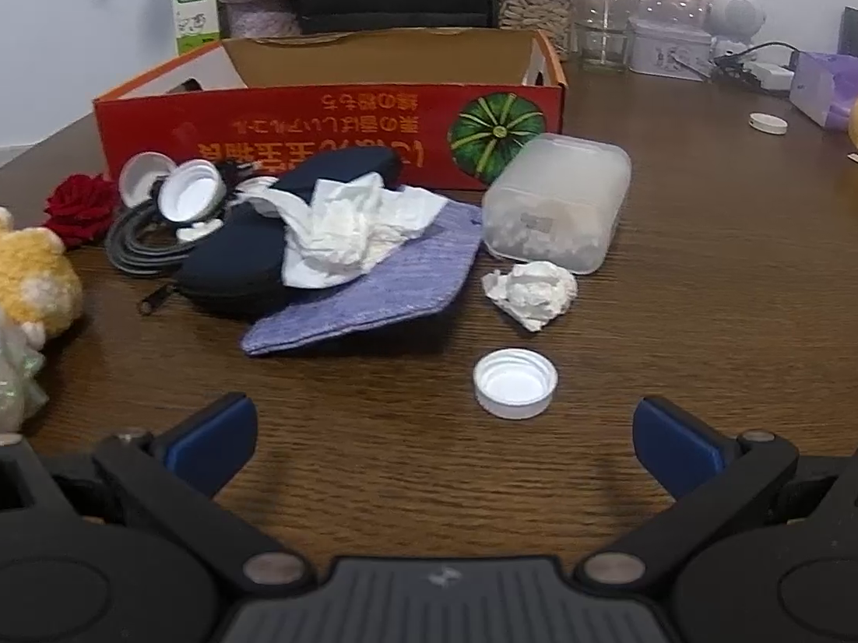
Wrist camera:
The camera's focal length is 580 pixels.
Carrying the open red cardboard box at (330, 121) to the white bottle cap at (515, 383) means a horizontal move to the right in the frame.
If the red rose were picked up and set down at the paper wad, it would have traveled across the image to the right.
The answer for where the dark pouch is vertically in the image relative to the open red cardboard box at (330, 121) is down.
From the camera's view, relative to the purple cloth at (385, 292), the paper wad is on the right.
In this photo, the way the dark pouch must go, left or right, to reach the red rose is left.
